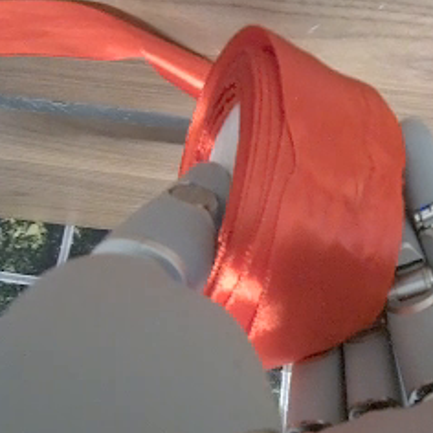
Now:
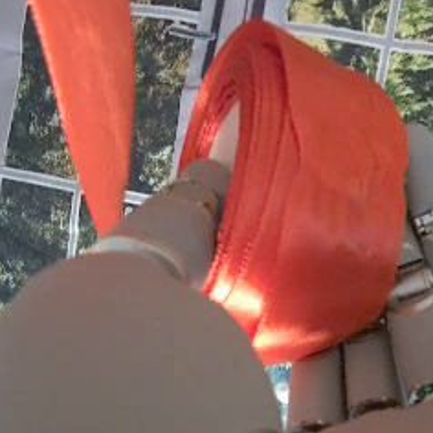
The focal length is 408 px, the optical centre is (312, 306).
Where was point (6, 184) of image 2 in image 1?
out of view
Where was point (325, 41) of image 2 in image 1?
hidden
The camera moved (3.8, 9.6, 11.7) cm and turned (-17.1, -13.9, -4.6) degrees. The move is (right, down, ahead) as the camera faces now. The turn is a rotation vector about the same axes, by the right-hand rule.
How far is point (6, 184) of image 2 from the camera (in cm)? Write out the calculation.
In image 1: out of view, so can't triangulate
Depth ~ 51.6 cm
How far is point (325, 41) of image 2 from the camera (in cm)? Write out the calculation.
In image 1: hidden, so can't triangulate
Depth ~ 44.2 cm
